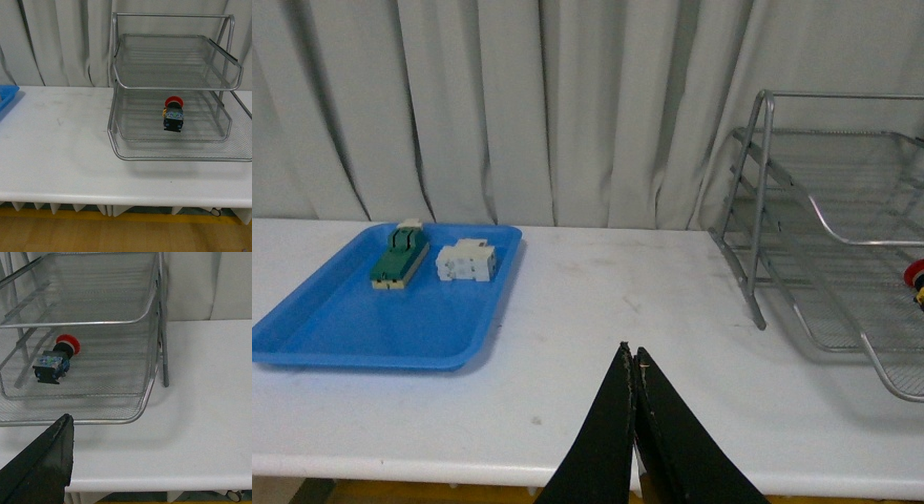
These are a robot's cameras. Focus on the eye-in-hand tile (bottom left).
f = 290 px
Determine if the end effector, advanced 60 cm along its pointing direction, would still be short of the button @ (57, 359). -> no
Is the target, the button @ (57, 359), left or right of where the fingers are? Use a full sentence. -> Measured against the claw, the button @ (57, 359) lies left.
